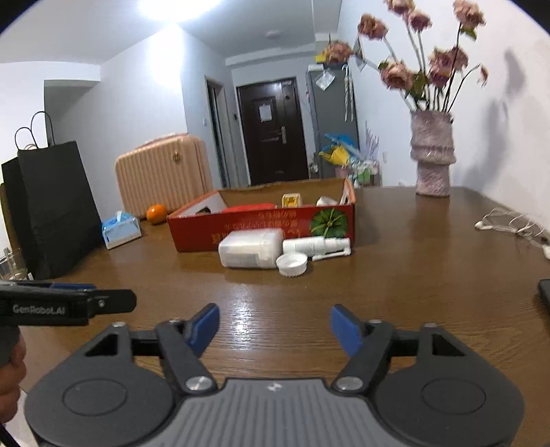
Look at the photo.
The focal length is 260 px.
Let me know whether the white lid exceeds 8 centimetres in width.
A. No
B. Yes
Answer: A
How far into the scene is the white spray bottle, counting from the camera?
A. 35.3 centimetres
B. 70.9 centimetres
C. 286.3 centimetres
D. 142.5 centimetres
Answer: A
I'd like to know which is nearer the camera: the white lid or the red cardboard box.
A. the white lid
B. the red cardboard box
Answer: A
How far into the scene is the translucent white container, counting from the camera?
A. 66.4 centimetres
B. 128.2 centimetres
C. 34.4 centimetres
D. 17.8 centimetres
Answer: C
